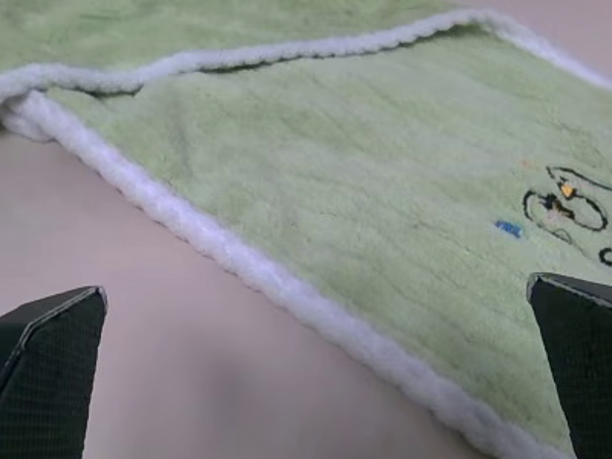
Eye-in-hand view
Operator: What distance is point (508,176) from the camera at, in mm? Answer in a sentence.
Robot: The distance between the lens and point (508,176) is 249 mm.
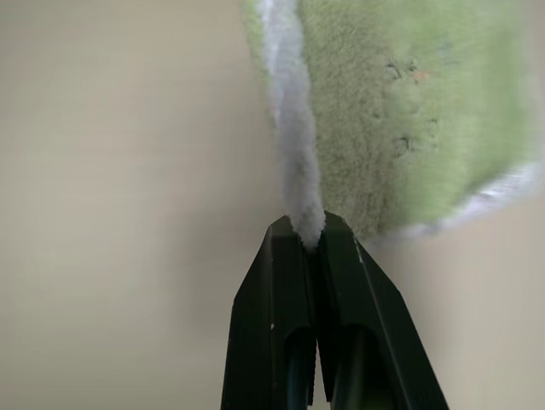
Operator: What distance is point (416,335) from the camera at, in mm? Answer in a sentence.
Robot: The distance between the lens and point (416,335) is 61 mm.
